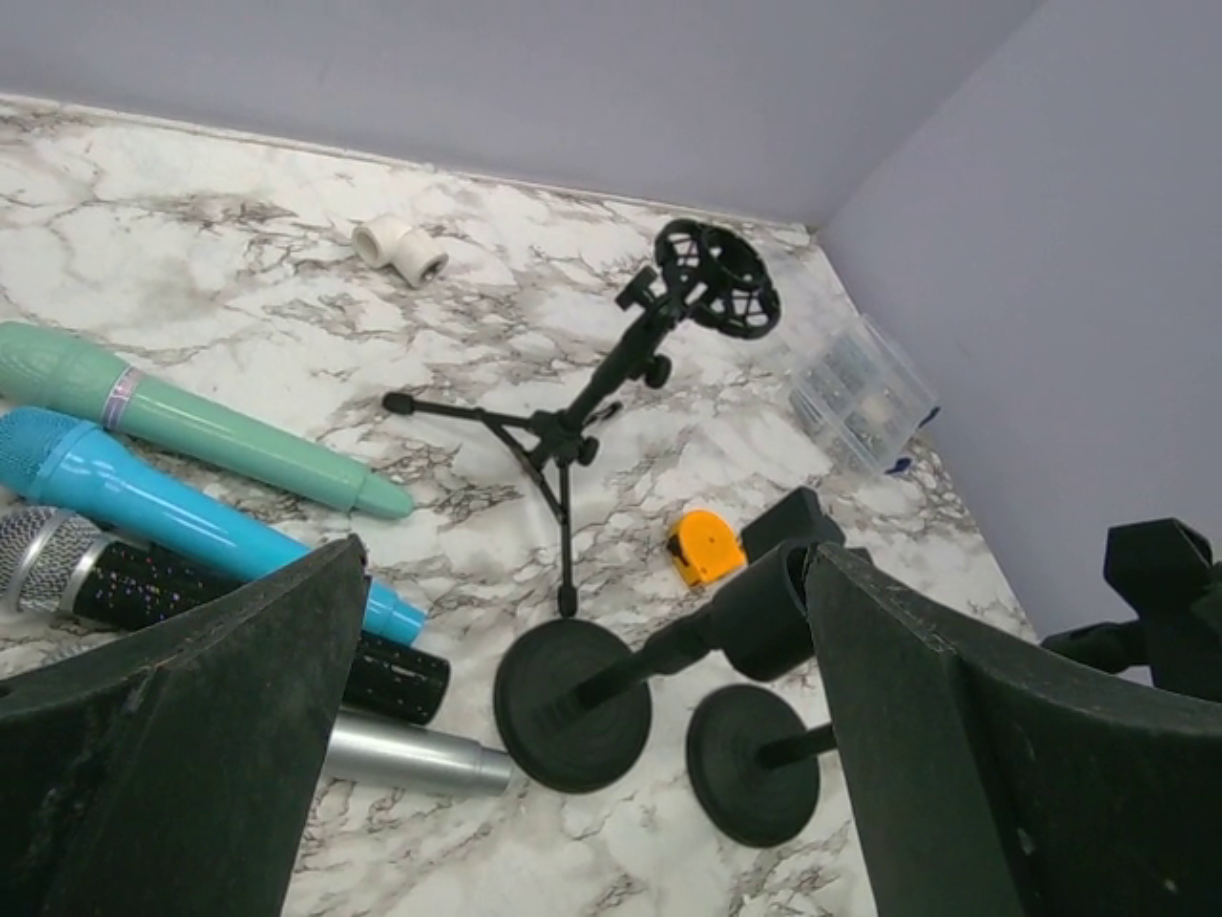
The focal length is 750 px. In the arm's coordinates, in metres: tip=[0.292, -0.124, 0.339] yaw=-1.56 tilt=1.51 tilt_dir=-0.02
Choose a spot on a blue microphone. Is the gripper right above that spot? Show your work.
Blue microphone: pixel (62, 459)
Spot straight below the gripper: (296, 830)
Gap right in the image ≈ -0.155 m
Gap up in the image ≈ 0.145 m
Image right, in the arm's axes = (cos(yaw), sin(yaw)) = (cos(-1.56), sin(-1.56)) = (0.011, -1.000)
Image up, in the arm's axes = (-sin(yaw), cos(yaw)) = (1.000, 0.011)
Move = gap right · image right + gap up · image up = -0.155 · (0.011, -1.000) + 0.145 · (1.000, 0.011) = (0.143, 0.157) m
New position = tip + move = (0.292, -0.124) + (0.143, 0.157) = (0.435, 0.033) m
Length of the move = √(0.143² + 0.157²) = 0.212 m
Lined up (within 0.02 m)? 0.212 ≥ 0.02, so no
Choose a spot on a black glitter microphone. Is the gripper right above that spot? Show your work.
Black glitter microphone: pixel (62, 564)
Spot straight below the gripper: (296, 830)
Gap right in the image ≈ -0.136 m
Gap up in the image ≈ 0.092 m
Image right, in the arm's axes = (cos(yaw), sin(yaw)) = (cos(-1.56), sin(-1.56)) = (0.011, -1.000)
Image up, in the arm's axes = (-sin(yaw), cos(yaw)) = (1.000, 0.011)
Move = gap right · image right + gap up · image up = -0.136 · (0.011, -1.000) + 0.092 · (1.000, 0.011) = (0.091, 0.137) m
New position = tip + move = (0.292, -0.124) + (0.091, 0.137) = (0.383, 0.013) m
Length of the move = √(0.091² + 0.137²) = 0.164 m
Lined up (within 0.02 m)? 0.164 ≥ 0.02, so no
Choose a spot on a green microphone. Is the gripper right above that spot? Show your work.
Green microphone: pixel (58, 371)
Spot straight below the gripper: (296, 830)
Gap right in the image ≈ -0.177 m
Gap up in the image ≈ 0.196 m
Image right, in the arm's axes = (cos(yaw), sin(yaw)) = (cos(-1.56), sin(-1.56)) = (0.011, -1.000)
Image up, in the arm's axes = (-sin(yaw), cos(yaw)) = (1.000, 0.011)
Move = gap right · image right + gap up · image up = -0.177 · (0.011, -1.000) + 0.196 · (1.000, 0.011) = (0.194, 0.179) m
New position = tip + move = (0.292, -0.124) + (0.194, 0.179) = (0.486, 0.055) m
Length of the move = √(0.194² + 0.179²) = 0.264 m
Lined up (within 0.02 m)? 0.264 ≥ 0.02, so no
